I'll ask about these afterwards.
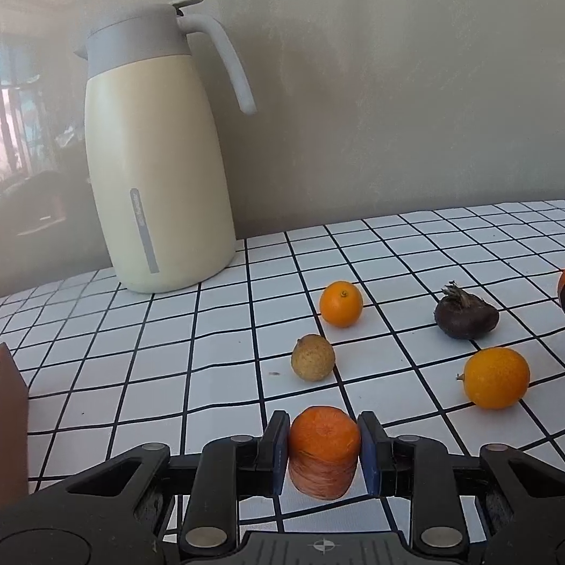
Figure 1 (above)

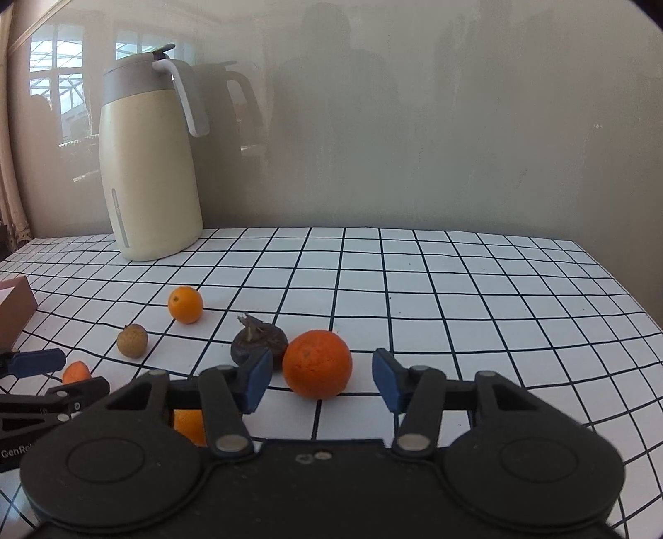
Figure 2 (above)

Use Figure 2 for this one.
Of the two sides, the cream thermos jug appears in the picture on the left.
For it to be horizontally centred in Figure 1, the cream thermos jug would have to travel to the right.
